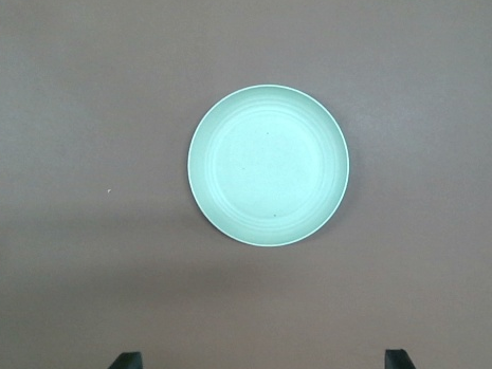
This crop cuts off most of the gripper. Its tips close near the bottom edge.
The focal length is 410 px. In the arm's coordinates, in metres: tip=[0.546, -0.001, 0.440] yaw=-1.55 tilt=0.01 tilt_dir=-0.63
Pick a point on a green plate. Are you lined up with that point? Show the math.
Green plate: pixel (269, 165)
Going straight down, the gripper lands at: (278, 219)
Error right in the picture ≈ -0.012 m
Error up in the picture ≈ 0.078 m
Picture right, in the arm's axes = (cos(yaw), sin(yaw)) = (cos(-1.55), sin(-1.55)) = (0.021, -1.000)
Picture up, in the arm's axes = (-sin(yaw), cos(yaw)) = (1.000, 0.021)
Move = error right * picture right + error up * picture up = -0.012 * (0.021, -1.000) + 0.078 * (1.000, 0.021) = (0.078, 0.014) m
New position = tip + move = (0.546, -0.001) + (0.078, 0.014) = (0.624, 0.013) m
Distance to move = sqrt(0.078^2 + 0.014^2) = 0.079 m
Lined up (within 0.02 m)? 0.079 >= 0.02, so no
